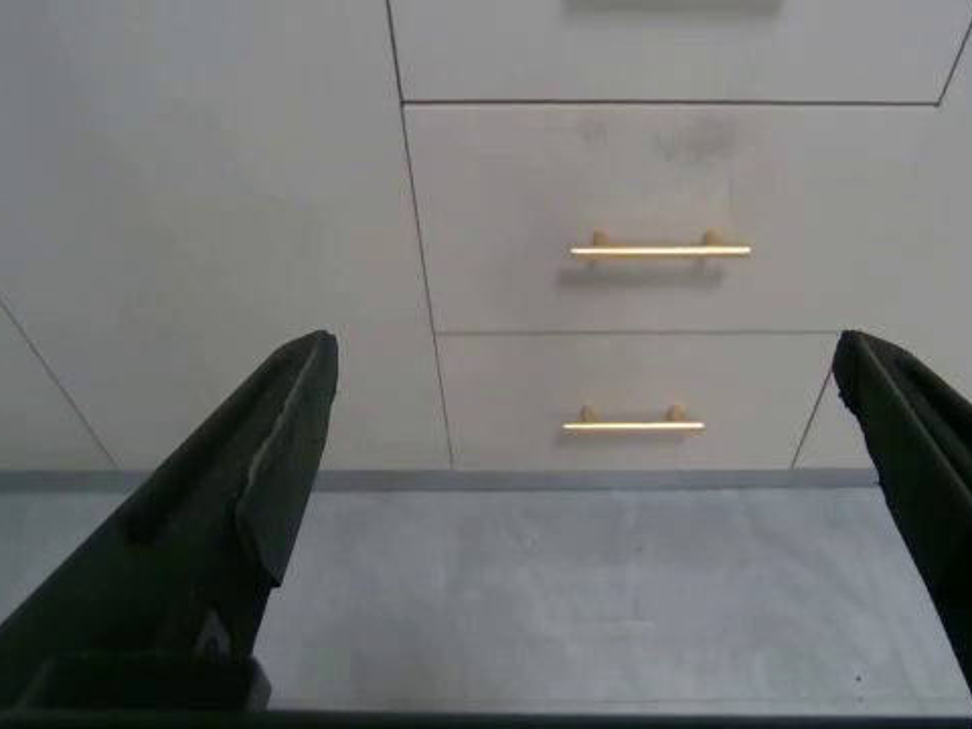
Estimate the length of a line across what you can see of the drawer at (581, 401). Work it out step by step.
Real span ≈ 40.6 cm
Edge pixels: (446, 401), (815, 401)
Apparent span = 815 − 446 = 369 px
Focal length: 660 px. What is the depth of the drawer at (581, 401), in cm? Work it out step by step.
Depth = focal length × real span / apparent span = 660 × 40.6 / 369 = 72.6 cm
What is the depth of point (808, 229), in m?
0.575
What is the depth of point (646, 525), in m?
0.777
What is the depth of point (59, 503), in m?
0.809
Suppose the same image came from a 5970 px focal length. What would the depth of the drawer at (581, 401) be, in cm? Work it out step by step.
Depth = focal length × real span / apparent span = 5970 × 40.6 / 369 = 656.9 cm
